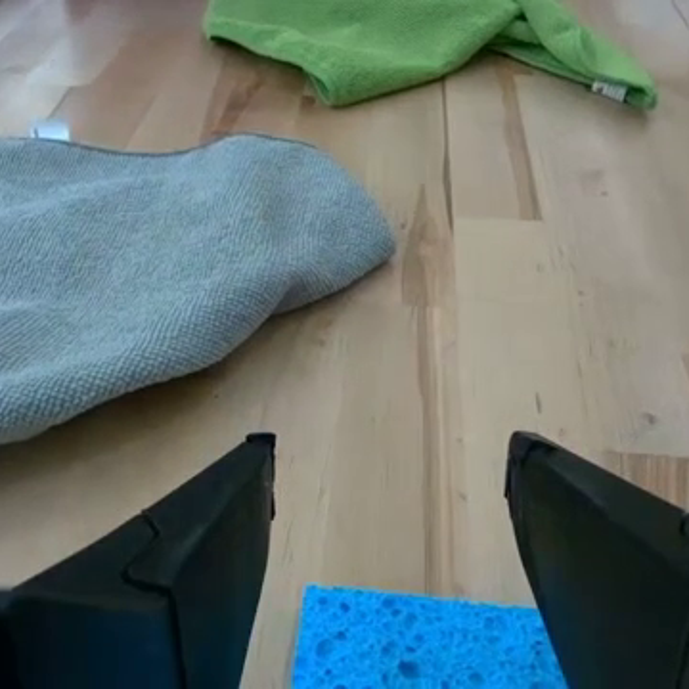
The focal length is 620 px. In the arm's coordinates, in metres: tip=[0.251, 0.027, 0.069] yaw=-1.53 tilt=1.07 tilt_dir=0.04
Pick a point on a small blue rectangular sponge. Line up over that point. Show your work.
Small blue rectangular sponge: at (429, 642)
Where the gripper would land: (376, 606)
Offset right in the image: about 0.013 m
Offset up in the image: about -0.009 m
Image right, in the arm's axes = (cos(yaw), sin(yaw)) = (cos(-1.53), sin(-1.53)) = (0.041, -0.999)
Image up, in the arm's axes = (-sin(yaw), cos(yaw)) = (0.999, 0.041)
Move = offset right * image right + offset up * image up = 0.013 * (0.041, -0.999) + (-0.009) * (0.999, 0.041) = (-0.008, -0.013) m
Goal = tip + move = (0.251, 0.027) + (-0.008, -0.013) = (0.243, 0.014) m
Length of the move = sqrt((-0.008)^2 + (-0.013)^2) = 0.015 m
Lined up already (within 0.02 m)? 0.015 < 0.02, so yes
